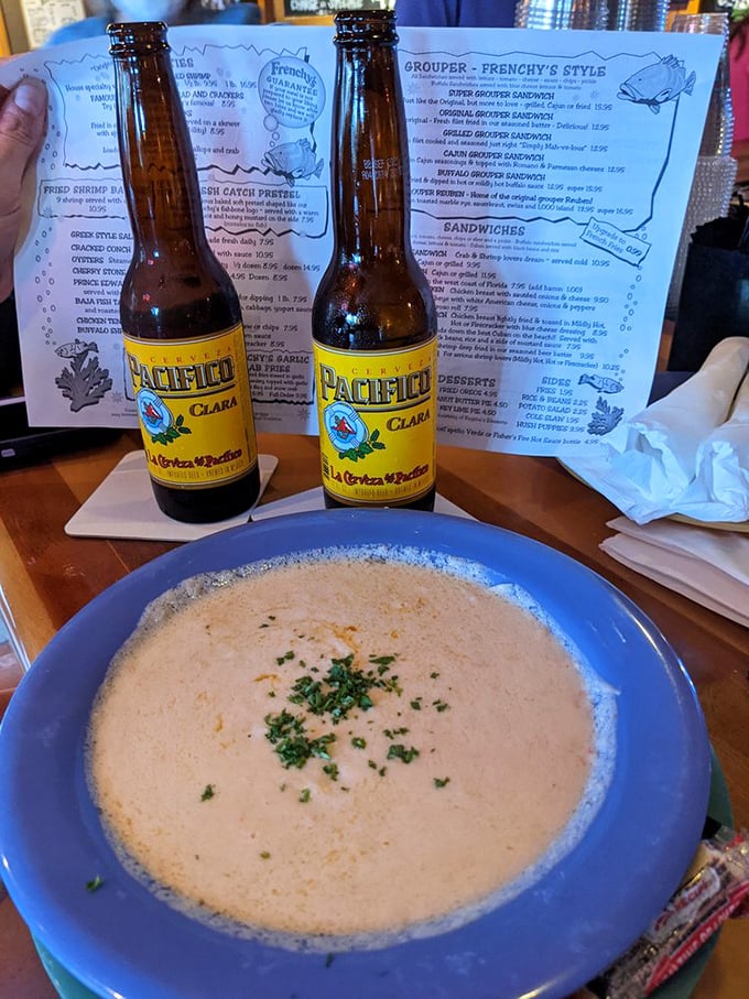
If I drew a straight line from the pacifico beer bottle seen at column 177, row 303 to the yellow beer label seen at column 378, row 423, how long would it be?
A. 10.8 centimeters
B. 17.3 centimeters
A
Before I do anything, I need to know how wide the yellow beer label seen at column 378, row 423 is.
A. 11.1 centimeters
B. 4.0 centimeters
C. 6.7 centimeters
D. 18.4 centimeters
C
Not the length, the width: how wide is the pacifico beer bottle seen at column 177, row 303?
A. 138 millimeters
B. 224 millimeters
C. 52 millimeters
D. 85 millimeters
C
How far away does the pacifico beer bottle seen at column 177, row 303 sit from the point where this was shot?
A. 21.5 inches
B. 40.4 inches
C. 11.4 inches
A
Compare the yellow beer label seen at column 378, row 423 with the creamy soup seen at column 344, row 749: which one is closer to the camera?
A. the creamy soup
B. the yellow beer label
A
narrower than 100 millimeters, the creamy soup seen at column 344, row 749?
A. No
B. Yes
A
